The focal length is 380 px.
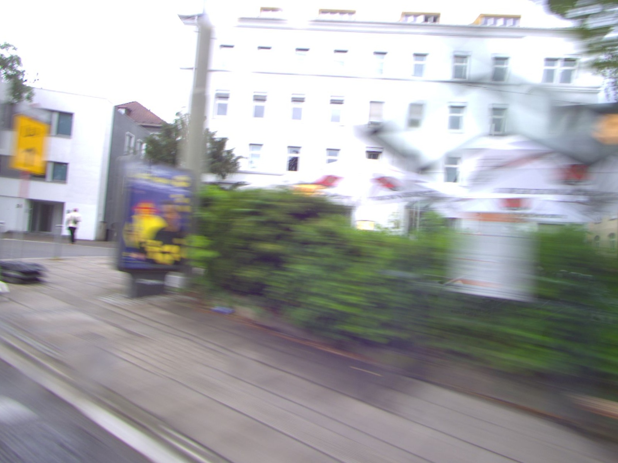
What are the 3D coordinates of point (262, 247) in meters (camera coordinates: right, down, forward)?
(-0.65, 0.22, 5.31)

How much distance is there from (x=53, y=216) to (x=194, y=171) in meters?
27.3

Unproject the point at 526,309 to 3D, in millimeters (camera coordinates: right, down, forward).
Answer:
(2208, 762, 3801)

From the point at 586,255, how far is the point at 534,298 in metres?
0.70

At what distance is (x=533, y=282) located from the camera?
3939 millimetres

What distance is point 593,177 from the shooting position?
3.35 metres

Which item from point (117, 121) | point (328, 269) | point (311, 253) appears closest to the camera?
point (328, 269)

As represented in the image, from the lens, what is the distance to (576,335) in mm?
3357

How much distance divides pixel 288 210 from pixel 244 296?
1622 millimetres

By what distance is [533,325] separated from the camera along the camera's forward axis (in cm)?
367

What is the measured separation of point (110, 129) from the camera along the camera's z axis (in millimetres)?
28416

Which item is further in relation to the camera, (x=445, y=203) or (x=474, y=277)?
(x=445, y=203)

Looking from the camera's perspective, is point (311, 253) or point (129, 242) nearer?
point (311, 253)

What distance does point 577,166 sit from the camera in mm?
3480

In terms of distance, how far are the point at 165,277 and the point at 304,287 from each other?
3.02 m

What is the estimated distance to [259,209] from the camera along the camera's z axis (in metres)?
5.82

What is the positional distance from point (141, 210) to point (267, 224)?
2.21 m

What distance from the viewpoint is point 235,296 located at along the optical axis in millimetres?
6310

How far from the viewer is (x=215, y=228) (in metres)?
6.35

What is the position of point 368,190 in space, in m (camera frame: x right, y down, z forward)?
(1.62, -1.08, 10.44)

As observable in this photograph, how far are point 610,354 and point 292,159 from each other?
113 ft

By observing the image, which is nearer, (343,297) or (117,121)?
(343,297)

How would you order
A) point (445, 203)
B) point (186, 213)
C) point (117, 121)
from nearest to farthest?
point (186, 213) → point (445, 203) → point (117, 121)
